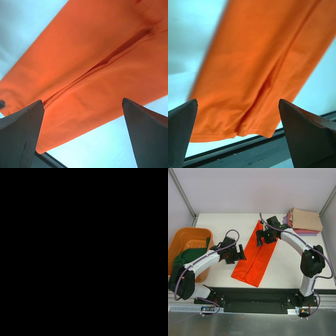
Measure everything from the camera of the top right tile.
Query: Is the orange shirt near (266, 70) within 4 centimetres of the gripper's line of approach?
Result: no
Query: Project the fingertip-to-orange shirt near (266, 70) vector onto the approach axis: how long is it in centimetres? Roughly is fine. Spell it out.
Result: eight centimetres
